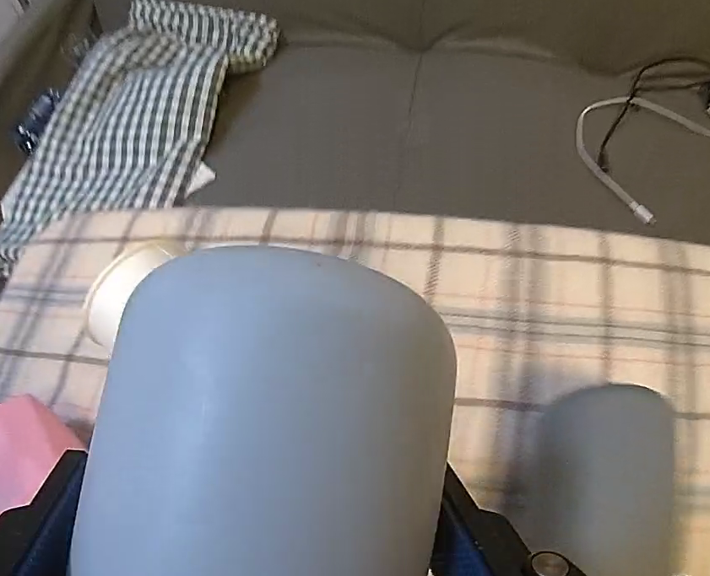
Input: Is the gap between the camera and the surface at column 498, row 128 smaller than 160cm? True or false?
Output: true
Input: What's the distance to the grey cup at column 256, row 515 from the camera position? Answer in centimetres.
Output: 7cm
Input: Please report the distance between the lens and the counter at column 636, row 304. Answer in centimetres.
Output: 28cm
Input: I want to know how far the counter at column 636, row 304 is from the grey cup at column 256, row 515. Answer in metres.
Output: 0.28m
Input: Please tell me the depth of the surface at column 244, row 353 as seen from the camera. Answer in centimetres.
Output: 7cm
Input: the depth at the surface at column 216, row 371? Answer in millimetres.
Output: 73mm
